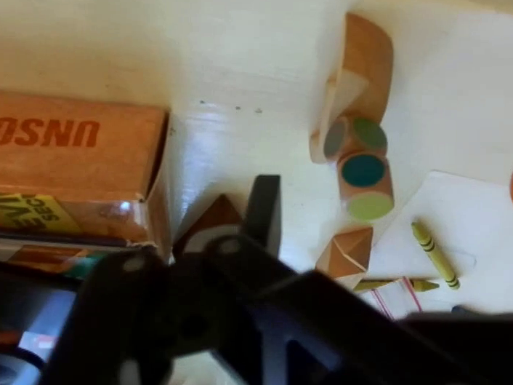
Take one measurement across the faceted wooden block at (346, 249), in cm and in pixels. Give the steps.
Real size ≈ 2.6 cm
Opposite edges: (330, 240), (368, 261)
Apparent size = sqrt((368 - 330)^2 + (261 - 240)^2) = 43 px
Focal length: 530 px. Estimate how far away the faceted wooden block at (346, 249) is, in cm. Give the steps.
Distance = focal length * real size / apparent size = 530 * 2.6 / 43 = 32.0 cm
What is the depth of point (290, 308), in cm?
8.8
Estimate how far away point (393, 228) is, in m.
0.314
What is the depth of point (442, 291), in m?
0.370
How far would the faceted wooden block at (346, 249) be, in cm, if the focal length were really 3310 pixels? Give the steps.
Distance = focal length * real size / apparent size = 3310 * 2.6 / 43 = 200.1 cm
